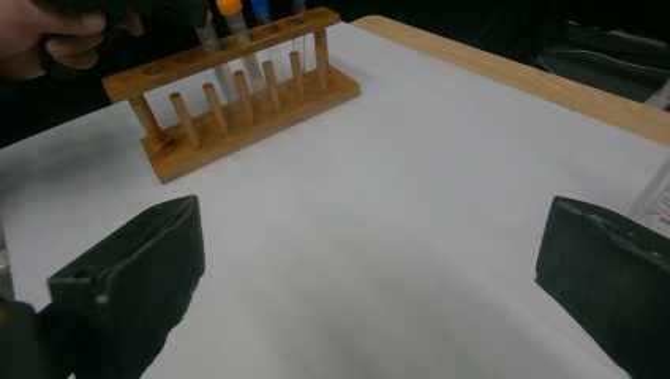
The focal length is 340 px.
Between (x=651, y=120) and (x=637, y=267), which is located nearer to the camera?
(x=637, y=267)

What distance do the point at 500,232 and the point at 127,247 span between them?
26.1 cm

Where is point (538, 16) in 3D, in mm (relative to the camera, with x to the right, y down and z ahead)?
(840, -712, 1407)

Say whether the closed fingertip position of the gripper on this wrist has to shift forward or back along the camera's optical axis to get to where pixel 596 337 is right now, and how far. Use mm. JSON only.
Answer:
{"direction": "back", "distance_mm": 40}

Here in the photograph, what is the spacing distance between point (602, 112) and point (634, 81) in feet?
4.805

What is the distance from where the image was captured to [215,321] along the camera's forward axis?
0.233m

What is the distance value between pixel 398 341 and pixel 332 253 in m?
0.079

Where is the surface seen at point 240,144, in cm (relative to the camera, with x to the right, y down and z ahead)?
(-9.6, -4.6, 35.4)

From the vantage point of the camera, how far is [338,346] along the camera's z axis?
0.707 ft

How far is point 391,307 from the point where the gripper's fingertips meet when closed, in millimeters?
142

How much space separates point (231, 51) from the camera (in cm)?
32.6

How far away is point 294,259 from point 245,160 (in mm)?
131

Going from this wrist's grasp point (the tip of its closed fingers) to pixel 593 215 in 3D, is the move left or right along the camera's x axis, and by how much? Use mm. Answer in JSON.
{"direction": "right", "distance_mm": 46}

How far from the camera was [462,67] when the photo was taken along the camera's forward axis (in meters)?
0.476

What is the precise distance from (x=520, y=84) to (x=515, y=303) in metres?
0.321

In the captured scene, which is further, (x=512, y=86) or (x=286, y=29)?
(x=512, y=86)

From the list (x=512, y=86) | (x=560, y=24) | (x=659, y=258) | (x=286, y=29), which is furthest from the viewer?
(x=560, y=24)

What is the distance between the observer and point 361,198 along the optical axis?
0.983ft

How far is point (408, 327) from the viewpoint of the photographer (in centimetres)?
22.0

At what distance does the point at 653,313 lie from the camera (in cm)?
6.1

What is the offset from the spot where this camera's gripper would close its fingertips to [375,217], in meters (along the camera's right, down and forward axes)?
(0.025, 0.017, 0.172)

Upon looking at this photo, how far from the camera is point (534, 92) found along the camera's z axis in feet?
1.384

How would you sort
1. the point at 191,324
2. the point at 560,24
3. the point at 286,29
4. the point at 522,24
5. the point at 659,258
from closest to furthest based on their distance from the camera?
the point at 659,258
the point at 191,324
the point at 286,29
the point at 522,24
the point at 560,24

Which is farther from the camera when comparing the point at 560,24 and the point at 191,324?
the point at 560,24

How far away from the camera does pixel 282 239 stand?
276mm

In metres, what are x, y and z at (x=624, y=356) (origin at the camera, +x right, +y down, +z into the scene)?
(0.057, 0.033, 0.067)

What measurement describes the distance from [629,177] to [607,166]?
1.8cm
